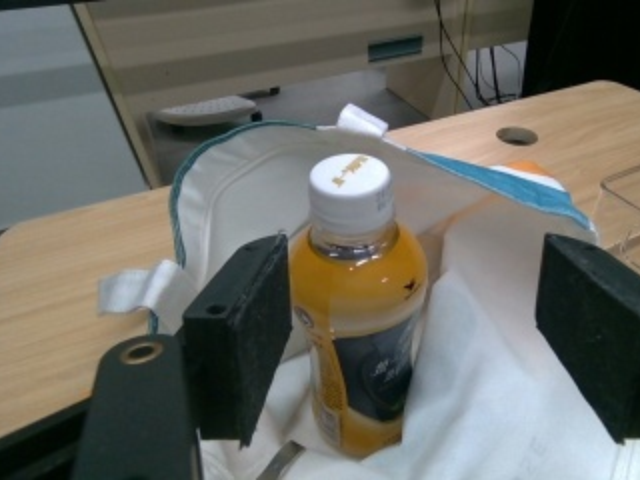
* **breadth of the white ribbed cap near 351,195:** 3 cm.
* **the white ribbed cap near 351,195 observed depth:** 15 cm.
